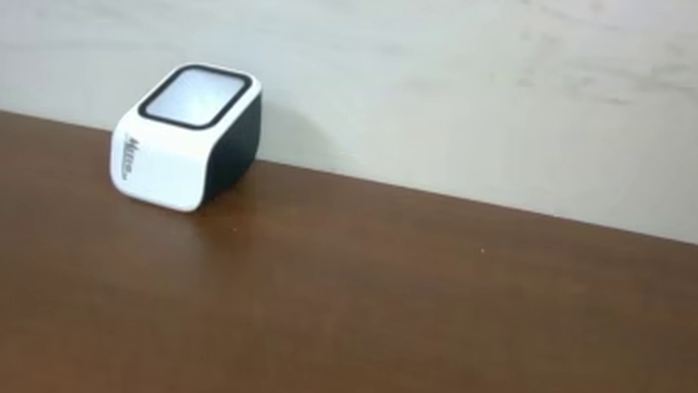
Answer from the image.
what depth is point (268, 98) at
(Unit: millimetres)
635 millimetres.
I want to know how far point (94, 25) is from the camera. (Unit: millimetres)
649 millimetres.
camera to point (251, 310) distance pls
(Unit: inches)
16.7 inches.
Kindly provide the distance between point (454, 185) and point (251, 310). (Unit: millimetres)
270 millimetres.
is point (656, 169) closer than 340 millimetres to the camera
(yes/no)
No.
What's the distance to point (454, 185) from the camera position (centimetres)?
62.3 centimetres.
